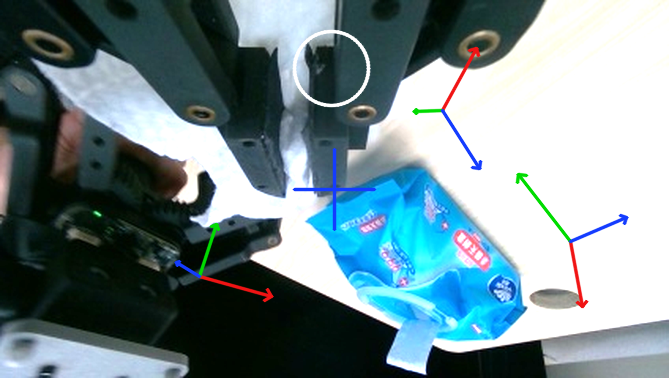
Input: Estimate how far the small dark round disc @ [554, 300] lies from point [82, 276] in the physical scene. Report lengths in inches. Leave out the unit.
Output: 16.7
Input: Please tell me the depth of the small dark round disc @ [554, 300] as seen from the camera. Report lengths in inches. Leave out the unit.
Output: 14.6
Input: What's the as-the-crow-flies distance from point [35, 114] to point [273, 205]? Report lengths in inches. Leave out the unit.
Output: 3.3
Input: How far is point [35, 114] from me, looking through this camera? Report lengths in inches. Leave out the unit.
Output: 4.4
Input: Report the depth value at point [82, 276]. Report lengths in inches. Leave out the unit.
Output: 4.6
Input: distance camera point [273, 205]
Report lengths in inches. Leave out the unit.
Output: 4.8
